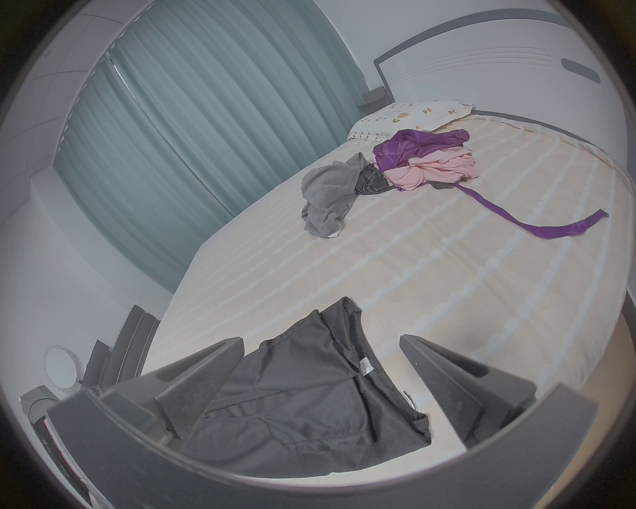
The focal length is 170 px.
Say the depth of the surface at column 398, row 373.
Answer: 0.172 metres
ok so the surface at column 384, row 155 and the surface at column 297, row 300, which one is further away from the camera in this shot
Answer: the surface at column 384, row 155
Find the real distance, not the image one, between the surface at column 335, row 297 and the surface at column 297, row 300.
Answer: 0.083 metres
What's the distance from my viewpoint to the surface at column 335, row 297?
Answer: 0.299 metres
